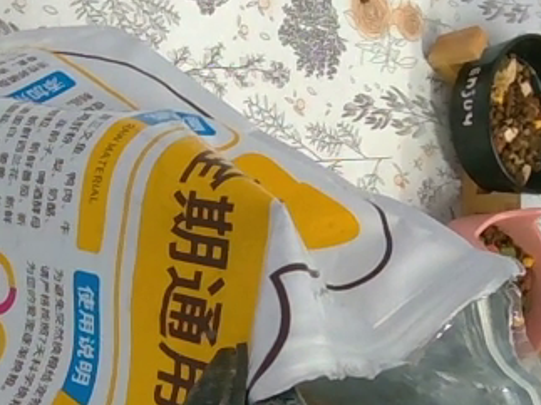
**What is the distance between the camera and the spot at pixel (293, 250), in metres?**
0.143 m

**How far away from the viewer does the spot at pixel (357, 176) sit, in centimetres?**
54.3 cm

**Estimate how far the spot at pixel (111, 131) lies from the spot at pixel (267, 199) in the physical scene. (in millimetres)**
54 mm

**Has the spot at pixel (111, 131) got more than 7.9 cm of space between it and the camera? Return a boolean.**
True

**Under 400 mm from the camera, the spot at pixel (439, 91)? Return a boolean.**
False

